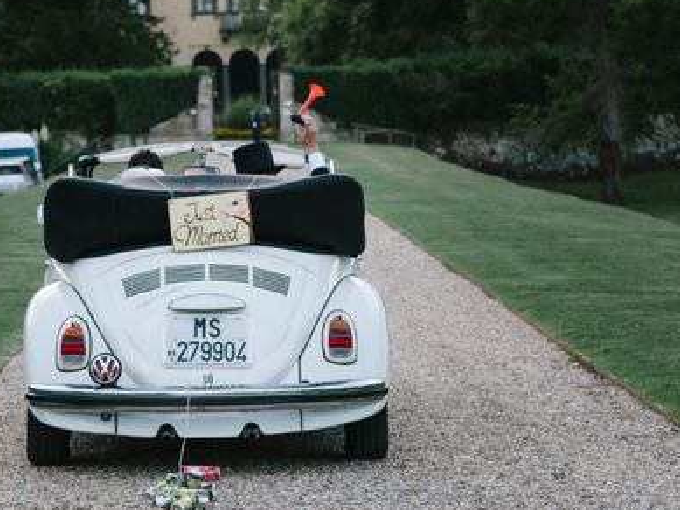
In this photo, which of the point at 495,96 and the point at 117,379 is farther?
the point at 495,96

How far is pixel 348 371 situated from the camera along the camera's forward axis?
999 cm

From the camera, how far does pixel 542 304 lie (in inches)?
718

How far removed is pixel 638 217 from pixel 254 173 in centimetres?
2567

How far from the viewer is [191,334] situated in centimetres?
984

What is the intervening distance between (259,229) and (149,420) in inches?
47.6

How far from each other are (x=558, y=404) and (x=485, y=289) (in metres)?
7.71

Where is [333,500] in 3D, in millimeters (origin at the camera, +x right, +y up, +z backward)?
(-35, -1221, -9280)

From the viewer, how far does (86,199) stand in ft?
33.5

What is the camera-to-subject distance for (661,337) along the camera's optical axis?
15474mm

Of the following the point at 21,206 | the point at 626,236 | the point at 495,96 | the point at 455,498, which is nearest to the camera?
the point at 455,498

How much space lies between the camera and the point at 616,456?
10377mm

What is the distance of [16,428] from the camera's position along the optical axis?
38.3 ft

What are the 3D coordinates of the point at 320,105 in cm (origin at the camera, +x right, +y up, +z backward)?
(-71, 552, -6874)

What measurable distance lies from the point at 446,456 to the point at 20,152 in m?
54.4

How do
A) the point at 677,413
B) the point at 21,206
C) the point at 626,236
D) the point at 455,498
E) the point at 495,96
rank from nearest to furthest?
1. the point at 455,498
2. the point at 677,413
3. the point at 626,236
4. the point at 21,206
5. the point at 495,96

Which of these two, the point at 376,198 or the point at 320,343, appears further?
the point at 376,198

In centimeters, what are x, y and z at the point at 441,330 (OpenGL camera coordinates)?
(90, -67, -1654)

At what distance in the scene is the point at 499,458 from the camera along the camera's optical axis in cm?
1036

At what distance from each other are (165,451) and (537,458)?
2.19 m

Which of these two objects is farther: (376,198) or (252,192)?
(376,198)

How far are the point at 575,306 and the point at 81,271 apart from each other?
864 centimetres

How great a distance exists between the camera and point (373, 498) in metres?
9.31
